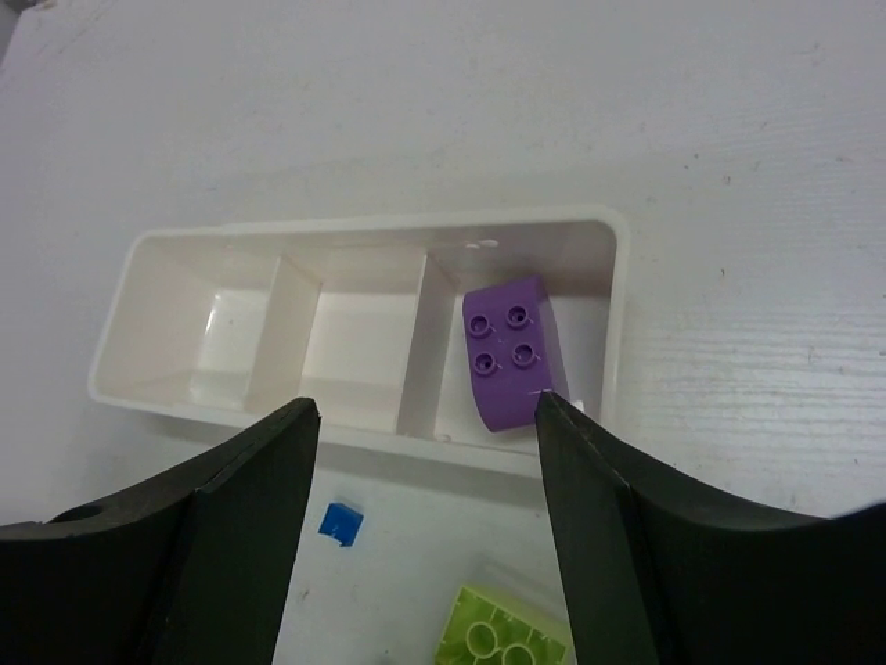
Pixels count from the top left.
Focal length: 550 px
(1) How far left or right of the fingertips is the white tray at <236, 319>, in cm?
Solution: That's 12.5 centimeters to the left.
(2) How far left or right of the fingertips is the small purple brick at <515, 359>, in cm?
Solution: That's 3.2 centimeters to the right.
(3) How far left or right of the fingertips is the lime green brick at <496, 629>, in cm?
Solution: That's 2.5 centimeters to the right.
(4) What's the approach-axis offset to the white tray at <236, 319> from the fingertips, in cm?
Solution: Approx. 14.7 centimeters.
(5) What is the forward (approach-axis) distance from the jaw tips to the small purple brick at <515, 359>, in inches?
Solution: Approximately 1.8 inches.
